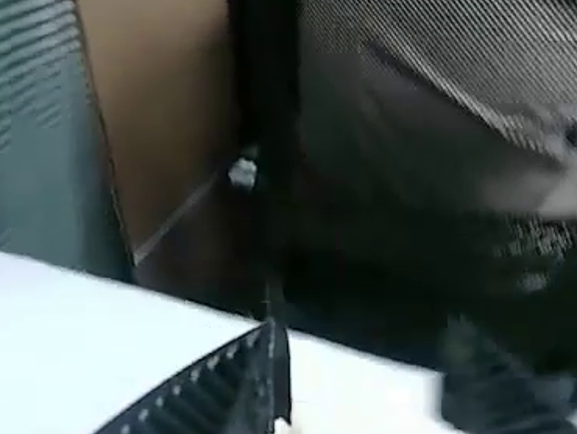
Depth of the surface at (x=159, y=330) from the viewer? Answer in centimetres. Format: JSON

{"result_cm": 47.2}

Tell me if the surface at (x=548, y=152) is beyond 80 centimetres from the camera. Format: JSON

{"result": false}

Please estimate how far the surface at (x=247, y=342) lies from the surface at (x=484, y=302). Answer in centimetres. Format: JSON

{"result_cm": 66.9}

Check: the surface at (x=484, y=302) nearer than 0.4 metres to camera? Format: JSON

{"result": false}

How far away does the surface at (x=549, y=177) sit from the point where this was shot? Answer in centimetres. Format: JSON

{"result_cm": 66.3}

